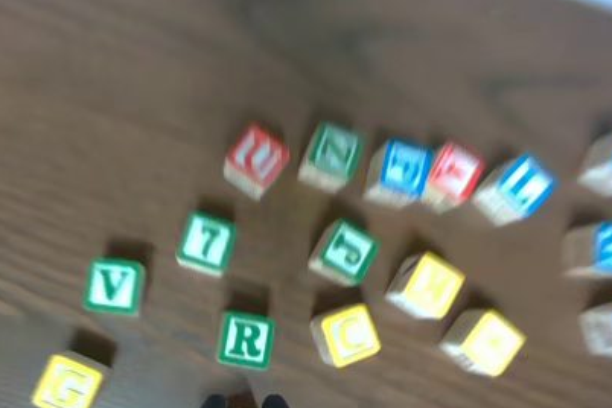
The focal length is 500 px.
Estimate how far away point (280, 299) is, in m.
0.33
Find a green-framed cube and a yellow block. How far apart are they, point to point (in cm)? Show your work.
Green-framed cube: at (207, 245), depth: about 29.6 cm
Yellow block: at (72, 379), depth: about 27.8 cm
Gap across the image: about 10.7 cm
Depth gap = 29.6 - 27.8 = 1.8 cm
Distance = sqrt(gap across the image^2 + depth gap^2) = sqrt(10.7^2 + 1.8^2) = 10.9 cm
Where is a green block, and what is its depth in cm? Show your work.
Position in the image: (116, 277)
Edge pixels: (87, 283), (141, 289)
Size in pixels = sqrt((141 - 87)^2 + (289 - 283)^2) = 54 px
Real size: about 3.1 cm
Depth = focal length * real size / size in pixels = 500 * 3.1 / 54 = 28.7 cm
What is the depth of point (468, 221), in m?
0.35
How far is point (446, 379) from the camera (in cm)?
33.1
